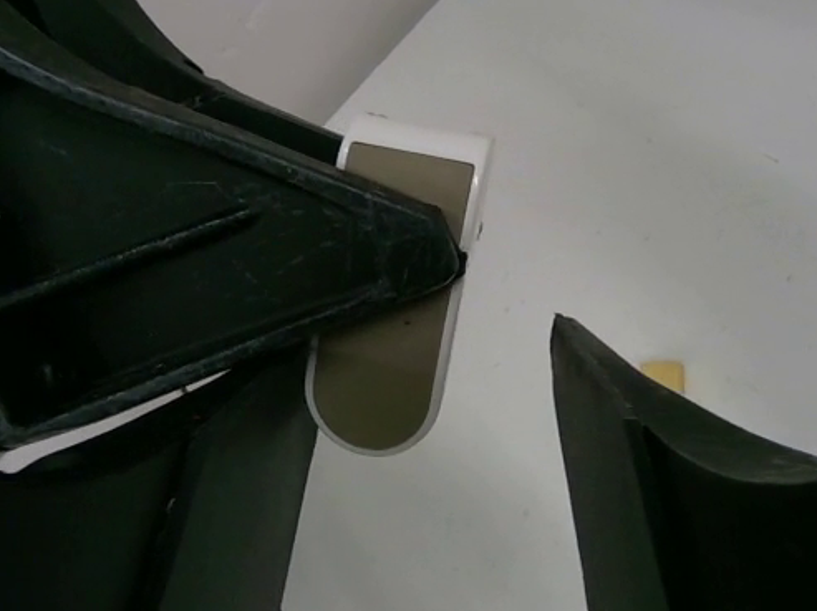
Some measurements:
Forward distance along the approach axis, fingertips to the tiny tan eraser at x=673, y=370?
9.6 centimetres

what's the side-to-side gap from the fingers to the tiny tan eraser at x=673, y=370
right by 12.1 centimetres

